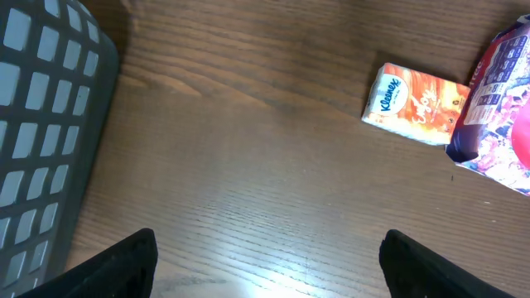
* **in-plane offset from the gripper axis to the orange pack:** 0.129 m right, 0.009 m up
